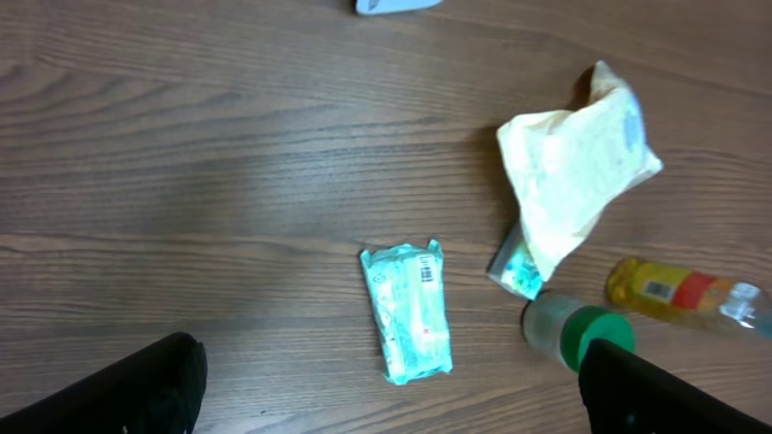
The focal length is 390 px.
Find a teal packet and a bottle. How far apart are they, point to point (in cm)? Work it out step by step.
Teal packet: pixel (403, 269), depth ~ 35.6 cm
Bottle: pixel (697, 300), depth ~ 36.9 cm
Difference in the image plane ~ 28.3 cm
Depth difference = 36.9 - 35.6 = 1.3 cm
Distance = sqrt(difference in the image plane**2 + depth difference**2) = sqrt(28.3**2 + 1.3**2) = 28.3 cm
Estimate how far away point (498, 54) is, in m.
0.39
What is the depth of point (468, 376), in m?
0.41
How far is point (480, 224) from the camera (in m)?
0.40
